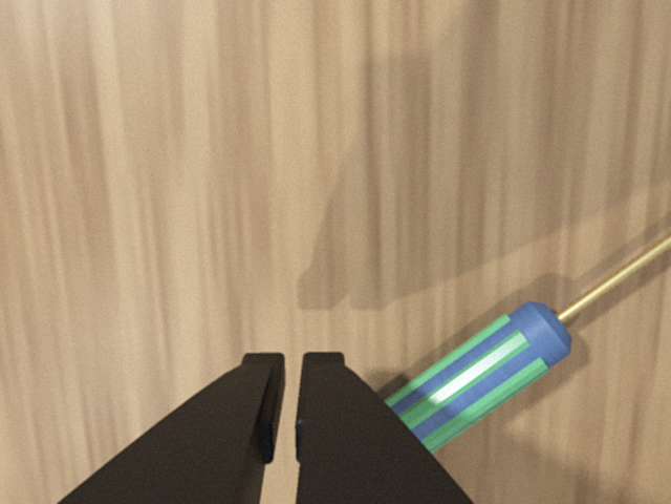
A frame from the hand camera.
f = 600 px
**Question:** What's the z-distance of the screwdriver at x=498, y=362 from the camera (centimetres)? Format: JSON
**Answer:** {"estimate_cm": 16.0}

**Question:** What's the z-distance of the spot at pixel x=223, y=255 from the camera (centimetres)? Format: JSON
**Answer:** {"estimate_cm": 17.2}

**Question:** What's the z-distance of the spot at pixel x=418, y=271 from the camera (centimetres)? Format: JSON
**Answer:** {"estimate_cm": 17.3}

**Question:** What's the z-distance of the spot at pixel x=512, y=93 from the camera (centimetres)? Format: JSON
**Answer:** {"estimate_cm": 16.1}

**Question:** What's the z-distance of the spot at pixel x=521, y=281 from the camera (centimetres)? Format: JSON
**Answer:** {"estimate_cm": 17.3}

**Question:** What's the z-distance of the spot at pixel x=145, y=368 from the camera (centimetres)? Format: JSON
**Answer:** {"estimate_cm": 18.0}

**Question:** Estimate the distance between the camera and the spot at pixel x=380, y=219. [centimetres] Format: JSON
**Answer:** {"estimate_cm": 16.9}

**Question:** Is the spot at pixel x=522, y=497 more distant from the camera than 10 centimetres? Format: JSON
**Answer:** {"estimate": true}

